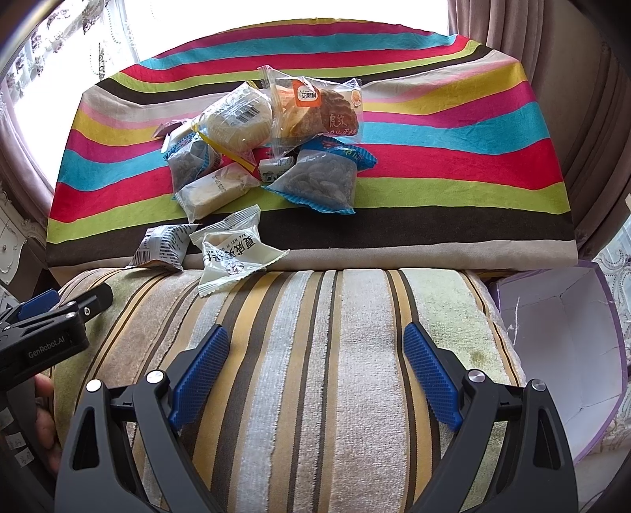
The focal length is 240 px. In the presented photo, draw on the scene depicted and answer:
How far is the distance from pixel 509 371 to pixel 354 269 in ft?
0.41

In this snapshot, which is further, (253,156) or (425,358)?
(253,156)

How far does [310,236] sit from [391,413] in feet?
0.48

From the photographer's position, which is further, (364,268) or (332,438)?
(364,268)

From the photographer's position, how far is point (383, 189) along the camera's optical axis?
0.737 feet

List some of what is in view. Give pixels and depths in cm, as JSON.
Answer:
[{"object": "plush striped cushion", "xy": [315, 354], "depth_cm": 10.2}]

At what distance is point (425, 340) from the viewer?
0.300ft

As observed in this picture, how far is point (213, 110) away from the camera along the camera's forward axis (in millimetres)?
197

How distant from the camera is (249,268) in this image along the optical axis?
0.506ft

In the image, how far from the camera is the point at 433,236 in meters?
0.19

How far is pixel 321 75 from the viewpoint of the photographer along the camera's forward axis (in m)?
0.41

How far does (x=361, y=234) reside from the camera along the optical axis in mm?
194

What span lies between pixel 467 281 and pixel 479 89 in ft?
1.17

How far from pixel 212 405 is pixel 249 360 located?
0.092ft

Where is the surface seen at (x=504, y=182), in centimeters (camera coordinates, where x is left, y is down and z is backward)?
(-24.7, -10.6, -23.5)

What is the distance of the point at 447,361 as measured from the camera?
0.253 feet

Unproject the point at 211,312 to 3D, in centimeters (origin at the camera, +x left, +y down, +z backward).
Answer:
(5.9, 2.8, -12.6)

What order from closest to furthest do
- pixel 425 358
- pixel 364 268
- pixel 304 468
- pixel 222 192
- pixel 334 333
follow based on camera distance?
pixel 304 468 → pixel 425 358 → pixel 334 333 → pixel 364 268 → pixel 222 192
